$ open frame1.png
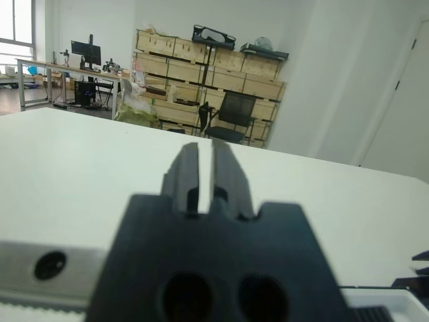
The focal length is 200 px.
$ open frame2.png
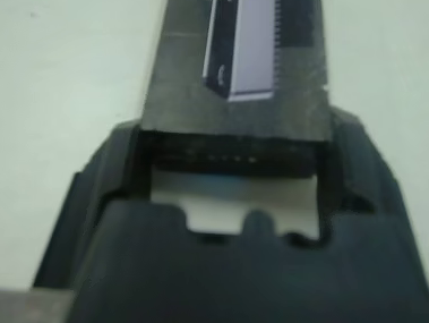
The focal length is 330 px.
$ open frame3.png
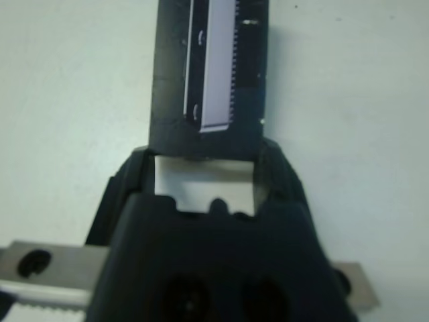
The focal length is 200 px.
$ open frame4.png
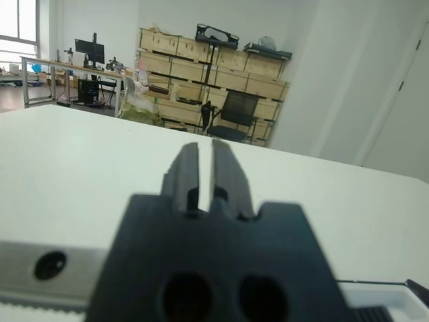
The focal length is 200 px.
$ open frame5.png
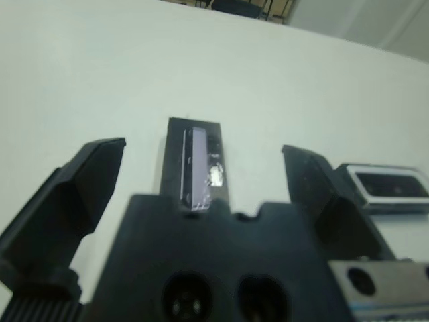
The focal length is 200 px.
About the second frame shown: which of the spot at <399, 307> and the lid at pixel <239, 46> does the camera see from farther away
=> The lid at pixel <239, 46> lies farther out.
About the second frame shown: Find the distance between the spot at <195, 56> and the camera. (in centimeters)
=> Its depth is about 10 centimeters.
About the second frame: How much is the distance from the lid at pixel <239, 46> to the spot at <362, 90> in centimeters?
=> roughly 6 centimeters
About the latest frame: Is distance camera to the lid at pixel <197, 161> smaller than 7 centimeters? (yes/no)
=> No.
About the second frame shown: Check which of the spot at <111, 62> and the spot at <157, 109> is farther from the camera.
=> The spot at <111, 62> is more distant.
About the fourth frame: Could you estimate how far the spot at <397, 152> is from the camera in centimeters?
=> About 202 centimeters.
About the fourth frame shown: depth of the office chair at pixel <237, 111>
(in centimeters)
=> I'd estimate 251 centimeters.
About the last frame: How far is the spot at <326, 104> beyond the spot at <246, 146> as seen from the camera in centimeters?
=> Around 9 centimeters, I think.
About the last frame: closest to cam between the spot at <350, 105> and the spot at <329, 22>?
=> Looks like the spot at <350, 105>.
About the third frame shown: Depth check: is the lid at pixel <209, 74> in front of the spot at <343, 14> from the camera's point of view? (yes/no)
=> Yes.
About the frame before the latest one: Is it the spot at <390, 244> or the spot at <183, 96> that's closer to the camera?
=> The spot at <390, 244> is nearer.
